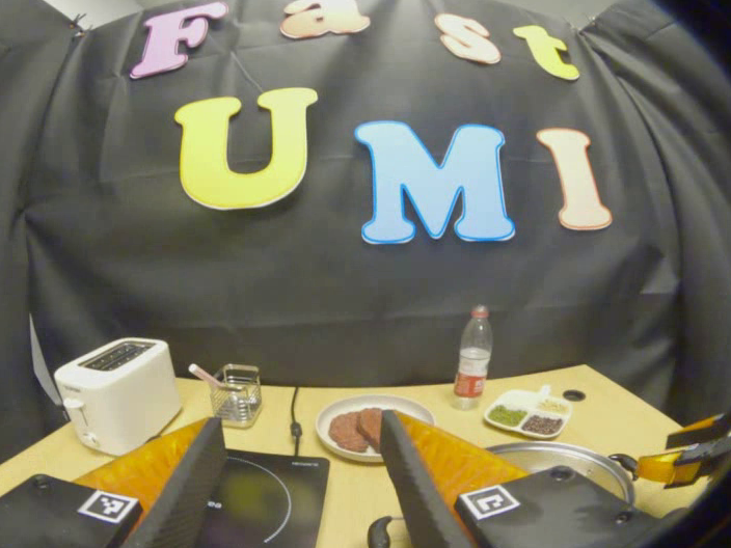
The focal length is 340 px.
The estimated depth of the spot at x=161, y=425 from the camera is 47.5 centimeters.
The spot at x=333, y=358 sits 74.3 centimeters from the camera.
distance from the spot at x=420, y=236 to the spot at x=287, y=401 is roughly 50.8 centimeters
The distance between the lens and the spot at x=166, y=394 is 51.5 centimeters.
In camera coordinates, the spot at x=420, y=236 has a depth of 73.8 centimeters.
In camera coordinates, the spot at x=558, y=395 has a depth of 62.2 centimeters.
